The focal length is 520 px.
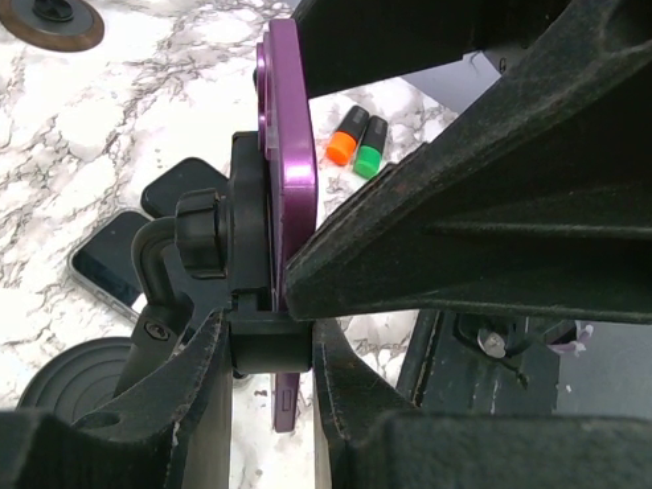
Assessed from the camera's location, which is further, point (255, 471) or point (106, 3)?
point (106, 3)

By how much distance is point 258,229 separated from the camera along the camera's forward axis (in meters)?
0.146

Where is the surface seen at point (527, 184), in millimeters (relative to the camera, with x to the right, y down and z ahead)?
(34, -10, 90)

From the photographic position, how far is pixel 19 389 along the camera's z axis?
0.956 feet

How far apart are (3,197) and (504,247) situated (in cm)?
36.9

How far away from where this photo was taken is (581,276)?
4.35 inches

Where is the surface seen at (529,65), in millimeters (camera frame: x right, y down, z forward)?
(31, -27, 80)

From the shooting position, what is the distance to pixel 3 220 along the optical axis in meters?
0.348

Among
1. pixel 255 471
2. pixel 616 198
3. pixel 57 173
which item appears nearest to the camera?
pixel 616 198

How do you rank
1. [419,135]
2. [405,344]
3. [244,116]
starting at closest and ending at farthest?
[405,344], [244,116], [419,135]

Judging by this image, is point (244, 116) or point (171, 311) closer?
point (171, 311)

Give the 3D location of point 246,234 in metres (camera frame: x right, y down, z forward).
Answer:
(-0.023, -0.003, 0.146)

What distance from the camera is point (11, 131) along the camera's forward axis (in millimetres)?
394

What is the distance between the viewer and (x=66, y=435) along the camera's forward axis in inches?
1.52

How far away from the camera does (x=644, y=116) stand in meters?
0.079

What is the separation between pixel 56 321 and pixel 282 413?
21.4 centimetres

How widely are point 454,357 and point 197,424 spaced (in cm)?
40.2

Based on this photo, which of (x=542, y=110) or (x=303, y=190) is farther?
(x=303, y=190)

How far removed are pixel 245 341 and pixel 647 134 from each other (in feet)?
0.317

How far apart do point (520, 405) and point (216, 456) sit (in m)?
0.414

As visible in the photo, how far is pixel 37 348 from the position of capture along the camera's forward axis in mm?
309

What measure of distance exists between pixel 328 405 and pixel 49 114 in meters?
0.431

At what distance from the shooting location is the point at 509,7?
0.508 ft
